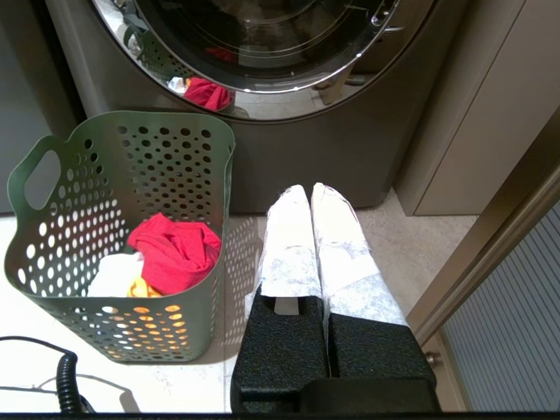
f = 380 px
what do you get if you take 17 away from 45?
45 minus 17 is 28.
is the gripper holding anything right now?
no, nothing
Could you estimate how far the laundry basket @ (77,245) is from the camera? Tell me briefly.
Maybe 25.3 inches.
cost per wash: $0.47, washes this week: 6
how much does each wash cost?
$0.47
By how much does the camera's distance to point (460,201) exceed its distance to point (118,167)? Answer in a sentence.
Point (460,201) is 7.8 inches farther back.
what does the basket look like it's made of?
it looks like it's made of plastic.
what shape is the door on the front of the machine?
the door is round.
